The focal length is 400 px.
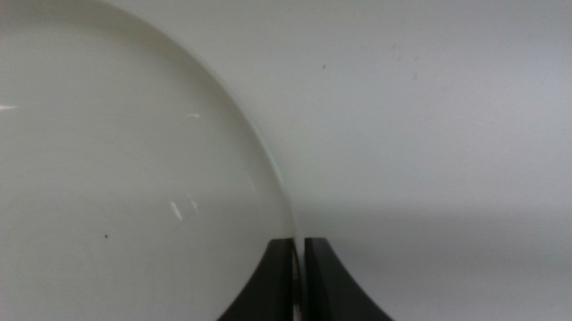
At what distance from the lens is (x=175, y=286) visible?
0.538 feet

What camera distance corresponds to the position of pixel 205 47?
0.155 meters

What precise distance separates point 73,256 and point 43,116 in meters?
0.061

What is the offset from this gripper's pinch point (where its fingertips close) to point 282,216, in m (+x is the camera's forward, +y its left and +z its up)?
(0.035, 0.006, 0.012)

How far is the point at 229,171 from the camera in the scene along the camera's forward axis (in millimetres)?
163

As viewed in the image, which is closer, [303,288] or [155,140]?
[303,288]

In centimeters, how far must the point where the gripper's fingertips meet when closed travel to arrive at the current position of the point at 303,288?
0.5

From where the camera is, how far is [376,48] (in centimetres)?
14.9

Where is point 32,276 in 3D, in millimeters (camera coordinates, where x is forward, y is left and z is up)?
(165, 101, -47)

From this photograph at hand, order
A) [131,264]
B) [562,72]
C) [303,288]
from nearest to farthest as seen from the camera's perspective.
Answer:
[303,288]
[562,72]
[131,264]

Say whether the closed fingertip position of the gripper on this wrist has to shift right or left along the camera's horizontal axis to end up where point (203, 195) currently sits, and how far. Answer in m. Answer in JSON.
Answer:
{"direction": "left", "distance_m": 0.039}

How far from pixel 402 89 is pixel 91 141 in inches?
5.02

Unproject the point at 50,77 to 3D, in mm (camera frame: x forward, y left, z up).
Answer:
(174, 98, 37)

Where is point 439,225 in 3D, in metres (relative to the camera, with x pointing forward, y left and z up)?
(0.148, -0.058, -0.023)

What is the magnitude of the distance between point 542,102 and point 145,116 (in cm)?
15.2

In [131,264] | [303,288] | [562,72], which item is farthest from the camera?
[131,264]

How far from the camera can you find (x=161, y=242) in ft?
0.544

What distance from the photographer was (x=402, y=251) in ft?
0.488

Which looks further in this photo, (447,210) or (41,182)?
(41,182)

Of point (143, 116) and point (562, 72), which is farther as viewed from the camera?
point (143, 116)

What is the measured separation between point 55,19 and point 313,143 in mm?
124

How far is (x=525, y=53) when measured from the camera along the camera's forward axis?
0.476 feet

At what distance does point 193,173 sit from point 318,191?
53mm

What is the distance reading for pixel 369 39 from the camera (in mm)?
149

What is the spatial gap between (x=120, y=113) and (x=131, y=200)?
37mm

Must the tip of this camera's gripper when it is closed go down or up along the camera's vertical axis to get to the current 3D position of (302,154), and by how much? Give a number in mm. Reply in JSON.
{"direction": "up", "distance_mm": 35}

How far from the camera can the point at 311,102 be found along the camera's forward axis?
0.496 feet
